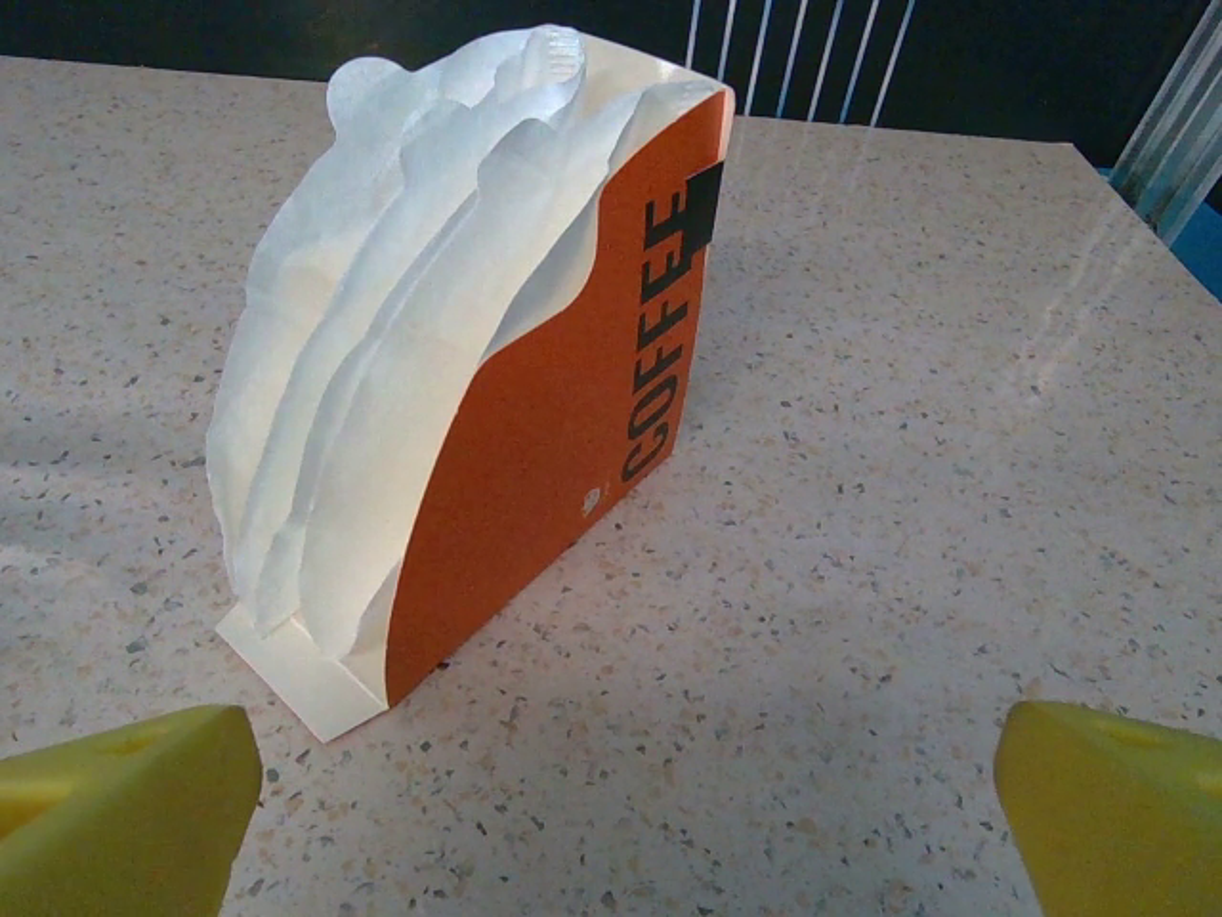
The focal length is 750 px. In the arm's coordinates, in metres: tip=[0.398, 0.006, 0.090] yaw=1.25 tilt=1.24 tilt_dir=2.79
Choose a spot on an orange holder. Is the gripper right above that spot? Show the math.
Orange holder: pixel (545, 430)
Spot straight below the gripper: below the picture
Offset right in the picture ≈ -0.014 m
Offset up in the picture ≈ 0.082 m
Picture right, in the arm's axes = (cos(yaw), sin(yaw)) = (cos(1.25), sin(1.25)) = (0.315, 0.949)
Picture up, in the arm's axes = (-sin(yaw), cos(yaw)) = (-0.949, 0.315)
Move = offset right · picture right + offset up · picture up = -0.014 · (0.315, 0.949) + 0.082 · (-0.949, 0.315) = (-0.082, 0.013) m
Target = tip + move = (0.398, 0.006) + (-0.082, 0.013) = (0.316, 0.019) m
Length of the move = √((-0.082)² + 0.013²) = 0.083 m
Lined up (within 0.02 m)? 0.083 ≥ 0.02, so no
